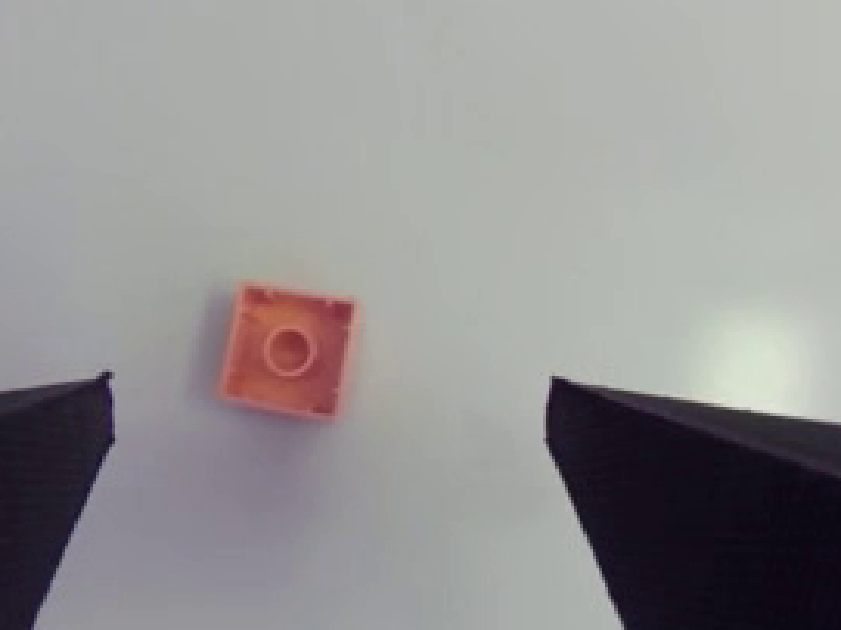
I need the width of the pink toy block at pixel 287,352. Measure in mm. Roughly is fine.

31 millimetres

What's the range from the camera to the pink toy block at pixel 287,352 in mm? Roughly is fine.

181 millimetres

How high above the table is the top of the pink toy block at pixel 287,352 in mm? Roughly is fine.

22 millimetres

